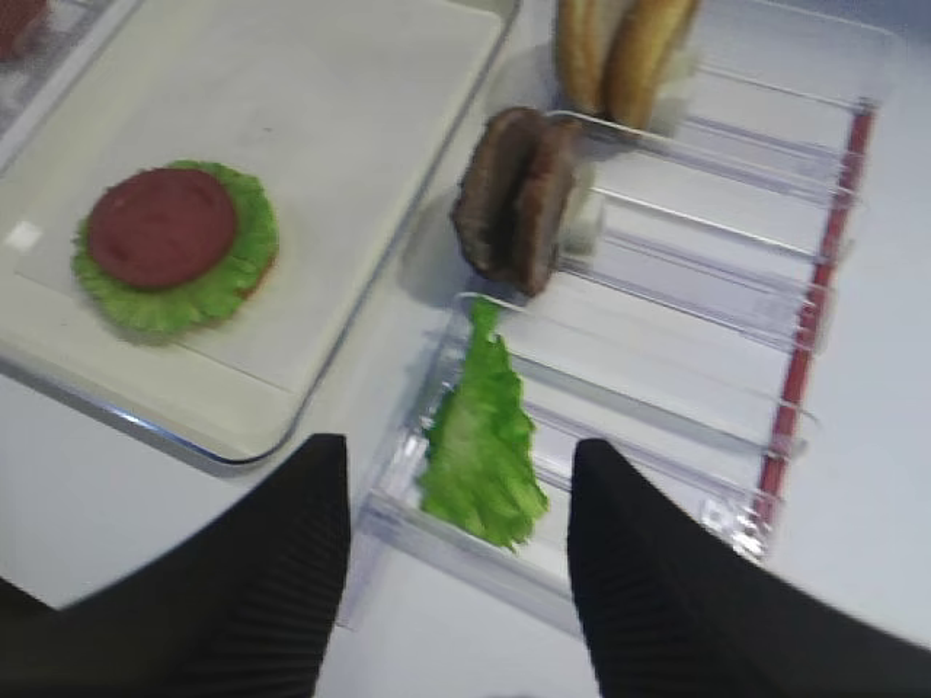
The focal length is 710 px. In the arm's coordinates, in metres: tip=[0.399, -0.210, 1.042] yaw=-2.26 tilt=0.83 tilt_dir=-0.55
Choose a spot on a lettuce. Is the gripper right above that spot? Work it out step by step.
Lettuce: at (480, 435)
Where the gripper would land: (536, 593)
Gap right in the image ≈ -0.018 m
Gap up in the image ≈ 0.056 m
Image right, in the arm's axes = (cos(yaw), sin(yaw)) = (cos(-2.26), sin(-2.26)) = (-0.636, -0.772)
Image up, in the arm's axes = (-sin(yaw), cos(yaw)) = (0.772, -0.636)
Move = gap right × image right + gap up × image up = -0.018 × (-0.636, -0.772) + 0.056 × (0.772, -0.636) = (0.055, -0.022) m
Target = tip + move = (0.399, -0.210) + (0.055, -0.022) = (0.454, -0.232) m
Distance to move = √(0.055² + (-0.022)²) = 0.059 m
Lined up (within 0.02 m)? 0.059 ≥ 0.02, so no
